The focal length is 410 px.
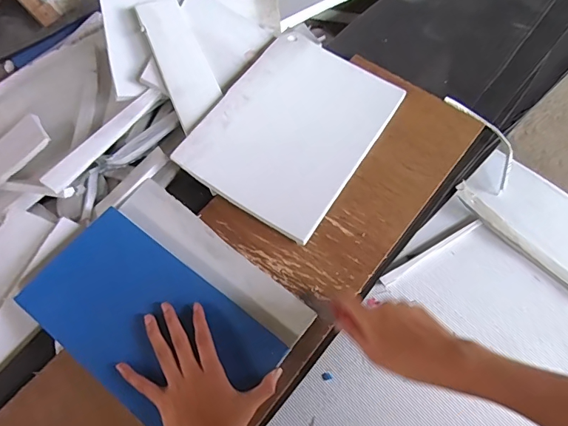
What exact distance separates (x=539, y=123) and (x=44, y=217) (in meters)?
0.79

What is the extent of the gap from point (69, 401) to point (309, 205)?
359 mm

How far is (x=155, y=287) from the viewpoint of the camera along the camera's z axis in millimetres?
477

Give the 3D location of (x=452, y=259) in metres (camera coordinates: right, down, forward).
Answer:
(0.239, 0.066, 0.583)

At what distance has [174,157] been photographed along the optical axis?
1.731ft

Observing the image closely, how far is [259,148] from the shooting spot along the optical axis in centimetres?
55.8

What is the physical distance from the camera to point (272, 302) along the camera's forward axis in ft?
1.56

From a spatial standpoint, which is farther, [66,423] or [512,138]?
[512,138]

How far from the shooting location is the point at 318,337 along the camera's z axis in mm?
480

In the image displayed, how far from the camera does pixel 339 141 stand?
22.55 inches

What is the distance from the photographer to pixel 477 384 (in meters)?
0.32

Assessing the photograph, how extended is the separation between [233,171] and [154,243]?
5.32 inches

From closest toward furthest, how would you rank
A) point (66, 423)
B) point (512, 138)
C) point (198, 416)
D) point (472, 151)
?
1. point (198, 416)
2. point (66, 423)
3. point (472, 151)
4. point (512, 138)

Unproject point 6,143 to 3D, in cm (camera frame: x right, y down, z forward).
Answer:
(-41.5, -10.3, 61.4)

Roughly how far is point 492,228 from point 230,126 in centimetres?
39.5

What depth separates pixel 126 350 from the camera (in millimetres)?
443

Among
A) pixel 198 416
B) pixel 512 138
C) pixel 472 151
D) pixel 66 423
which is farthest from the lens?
pixel 512 138

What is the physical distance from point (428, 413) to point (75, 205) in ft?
1.76

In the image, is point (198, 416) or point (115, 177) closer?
point (198, 416)

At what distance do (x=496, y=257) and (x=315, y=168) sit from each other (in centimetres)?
28.5

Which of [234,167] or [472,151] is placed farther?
[472,151]

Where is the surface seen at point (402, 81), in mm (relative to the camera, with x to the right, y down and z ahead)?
(178, -197, 615)

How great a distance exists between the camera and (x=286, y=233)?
1.701ft
